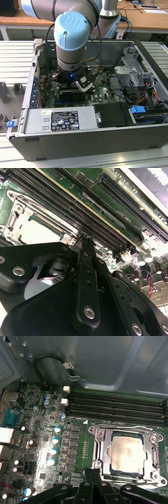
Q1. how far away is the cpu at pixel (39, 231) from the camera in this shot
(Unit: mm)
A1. 155 millimeters

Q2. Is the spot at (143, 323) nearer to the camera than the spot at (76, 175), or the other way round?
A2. The spot at (143, 323)

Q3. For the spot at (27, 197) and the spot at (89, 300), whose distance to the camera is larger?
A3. The spot at (27, 197)

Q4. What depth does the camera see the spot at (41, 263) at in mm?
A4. 96 millimeters

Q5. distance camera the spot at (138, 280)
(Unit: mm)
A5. 199 millimeters

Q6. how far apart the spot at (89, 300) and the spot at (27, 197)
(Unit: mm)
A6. 117 millimeters

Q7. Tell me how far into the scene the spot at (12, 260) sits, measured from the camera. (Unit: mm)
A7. 72 millimeters

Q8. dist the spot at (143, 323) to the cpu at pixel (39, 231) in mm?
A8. 129 millimeters

